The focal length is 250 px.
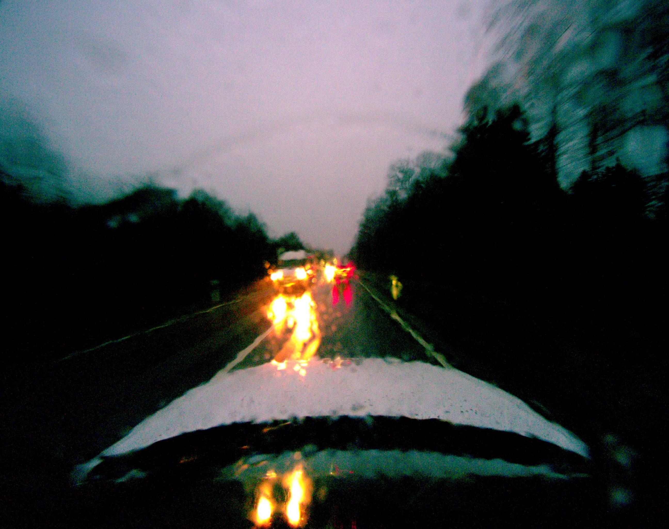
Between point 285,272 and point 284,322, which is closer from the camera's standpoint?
point 284,322

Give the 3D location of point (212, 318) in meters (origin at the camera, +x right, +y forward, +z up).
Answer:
(-5.74, 11.37, -2.50)

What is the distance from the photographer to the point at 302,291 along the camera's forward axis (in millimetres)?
17199

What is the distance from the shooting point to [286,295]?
17.0 m

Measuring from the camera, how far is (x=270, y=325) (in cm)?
621

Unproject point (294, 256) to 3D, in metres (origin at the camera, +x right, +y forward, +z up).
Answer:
(-3.33, 18.67, 0.45)

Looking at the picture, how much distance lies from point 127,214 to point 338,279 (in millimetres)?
15727

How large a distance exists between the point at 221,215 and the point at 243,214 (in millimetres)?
3078

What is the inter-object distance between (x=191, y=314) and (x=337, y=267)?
13.7 metres

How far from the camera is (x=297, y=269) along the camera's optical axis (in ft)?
57.0

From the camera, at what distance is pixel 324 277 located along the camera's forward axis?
21487mm

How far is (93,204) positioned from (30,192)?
257 inches

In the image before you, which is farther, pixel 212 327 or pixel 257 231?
pixel 257 231

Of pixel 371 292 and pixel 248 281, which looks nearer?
pixel 371 292

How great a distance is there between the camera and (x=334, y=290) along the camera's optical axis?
841 inches

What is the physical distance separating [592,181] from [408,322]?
11.9 meters

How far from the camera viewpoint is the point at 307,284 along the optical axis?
17.4 meters

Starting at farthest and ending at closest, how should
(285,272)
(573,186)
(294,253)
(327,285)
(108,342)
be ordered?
(327,285)
(294,253)
(285,272)
(573,186)
(108,342)

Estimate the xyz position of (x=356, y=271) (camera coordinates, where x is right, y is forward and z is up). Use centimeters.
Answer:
(145, 2141, -74)

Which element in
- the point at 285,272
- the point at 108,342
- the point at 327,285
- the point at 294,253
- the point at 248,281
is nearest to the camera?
the point at 108,342

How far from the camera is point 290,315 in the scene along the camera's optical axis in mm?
7995

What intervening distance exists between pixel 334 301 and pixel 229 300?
1021 cm

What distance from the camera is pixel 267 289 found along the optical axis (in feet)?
57.3
